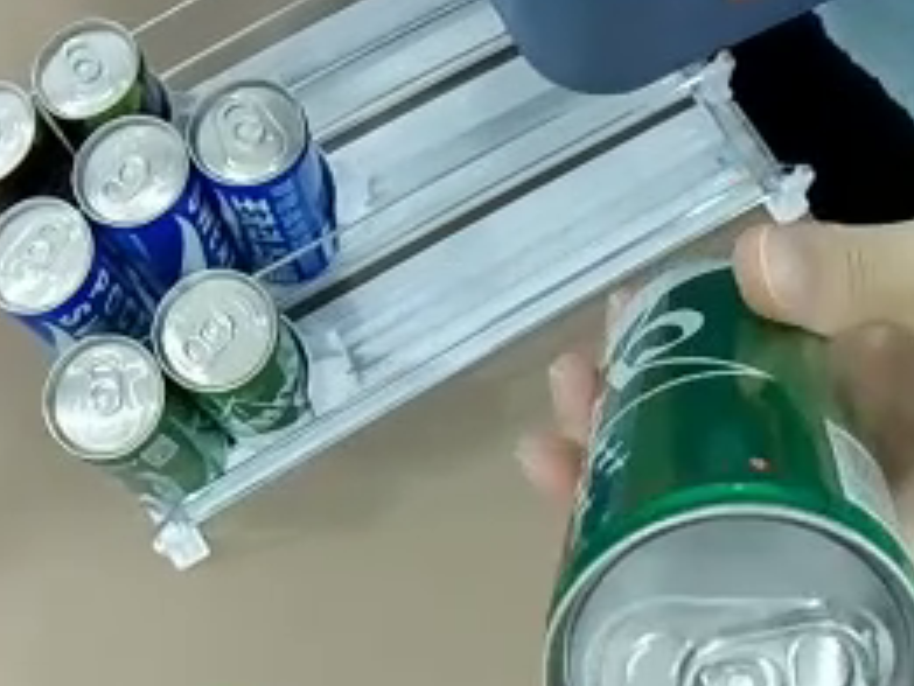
(1) Someone wants to drag the blue can seen at x=257, y=145 to the green can seen at x=117, y=414. Do they drag it right or left in the picture?
Solution: left
(2) Please say whether the blue can seen at x=257, y=145 is too wide for gripper fingers that open to 70 millimetres. Answer yes or no.
Solution: no
(3) Considering only the vertical axis of the image, is the green can seen at x=117, y=414 down or up from the blue can seen at x=257, y=145?
Solution: down
